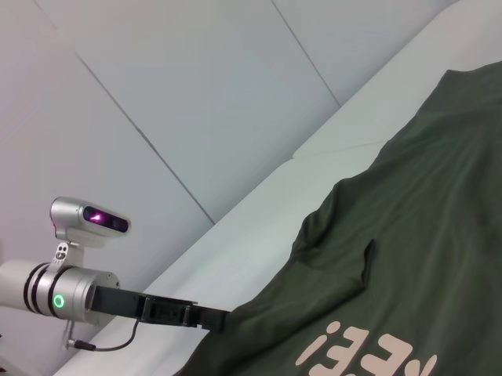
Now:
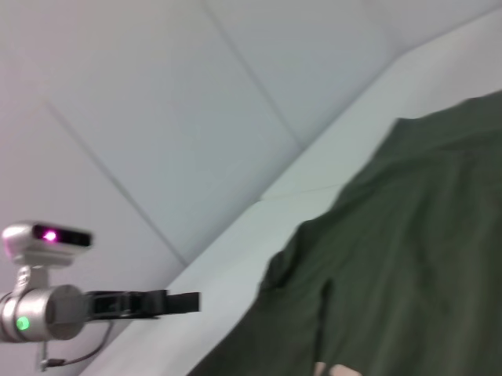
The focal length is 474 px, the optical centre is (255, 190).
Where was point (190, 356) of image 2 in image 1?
hidden
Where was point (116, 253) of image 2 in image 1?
[143, 208]
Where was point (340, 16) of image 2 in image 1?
out of view
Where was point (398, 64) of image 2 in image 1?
[446, 16]
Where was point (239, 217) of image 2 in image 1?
[269, 176]
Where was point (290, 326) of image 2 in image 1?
[328, 288]
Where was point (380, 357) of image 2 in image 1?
[437, 327]
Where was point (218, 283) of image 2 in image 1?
[247, 241]
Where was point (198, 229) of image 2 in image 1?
[226, 186]
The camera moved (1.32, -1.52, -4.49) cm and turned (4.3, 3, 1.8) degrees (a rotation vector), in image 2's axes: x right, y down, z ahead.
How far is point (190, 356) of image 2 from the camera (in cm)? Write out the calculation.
In image 1: hidden, so can't triangulate
Estimated depth ≈ 61.8 cm
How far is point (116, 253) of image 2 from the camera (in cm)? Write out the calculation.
In image 1: (143, 208)
Lens distortion: small
With the camera's turn undone = (143, 208) rotated by (-4.3, -3, -1.8) degrees = (117, 248)
Disparity in y = 248 - 253 = -5 px, too small to triangulate
Estimated depth ≈ 93.2 cm
